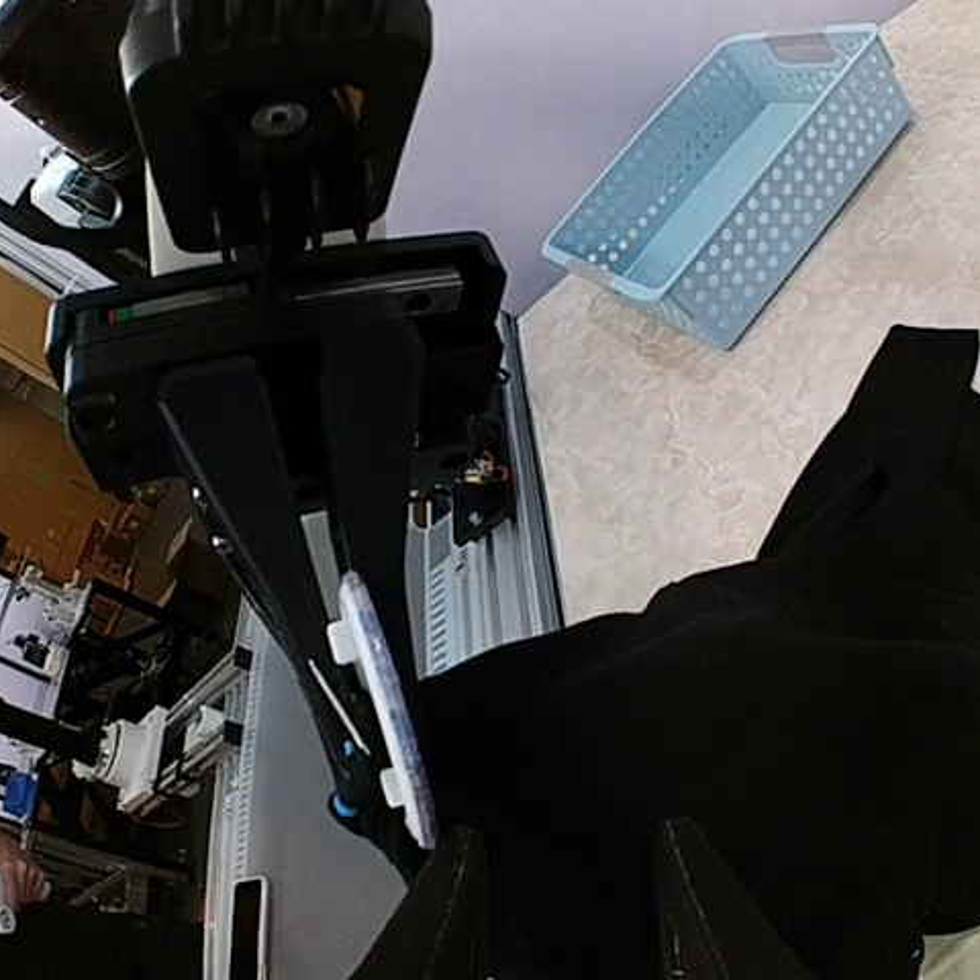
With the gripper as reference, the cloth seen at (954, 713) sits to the right.
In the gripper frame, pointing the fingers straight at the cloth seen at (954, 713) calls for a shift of 5.0 inches to the right and 2.2 inches down.
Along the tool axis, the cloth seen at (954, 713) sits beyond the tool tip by 3.1 inches.
